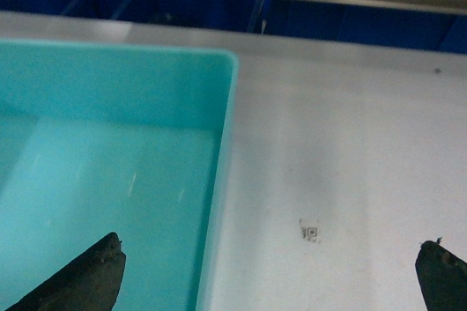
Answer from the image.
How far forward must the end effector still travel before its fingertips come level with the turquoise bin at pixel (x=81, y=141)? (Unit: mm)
about 240 mm
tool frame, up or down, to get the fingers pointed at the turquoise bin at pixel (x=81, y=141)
down
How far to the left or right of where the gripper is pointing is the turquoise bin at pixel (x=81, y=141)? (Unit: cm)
left: 17.2 cm
